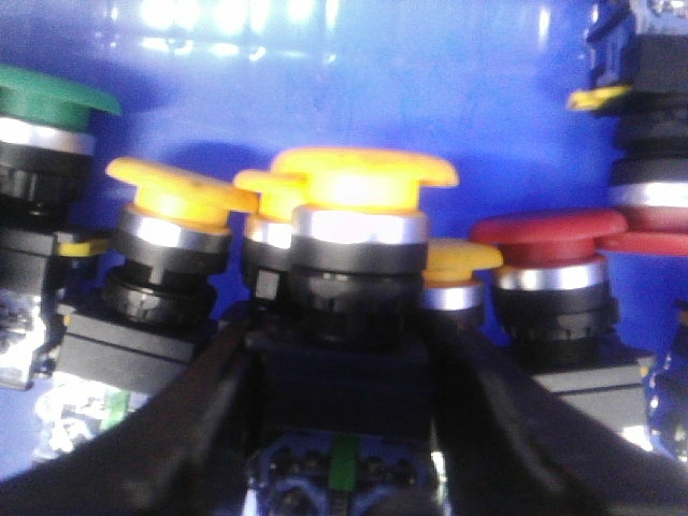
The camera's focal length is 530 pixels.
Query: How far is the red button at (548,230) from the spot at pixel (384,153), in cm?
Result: About 5.3 cm.
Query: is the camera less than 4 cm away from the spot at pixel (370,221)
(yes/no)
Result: No.
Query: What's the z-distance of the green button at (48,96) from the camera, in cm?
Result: About 12.5 cm.
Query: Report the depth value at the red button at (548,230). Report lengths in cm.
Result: About 12.6 cm.
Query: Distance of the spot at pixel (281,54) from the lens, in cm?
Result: About 15.6 cm.
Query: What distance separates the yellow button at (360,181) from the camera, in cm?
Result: About 9.5 cm.
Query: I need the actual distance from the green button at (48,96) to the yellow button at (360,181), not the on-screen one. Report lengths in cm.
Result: About 8.1 cm.
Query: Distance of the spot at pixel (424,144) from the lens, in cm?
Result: About 15.5 cm.
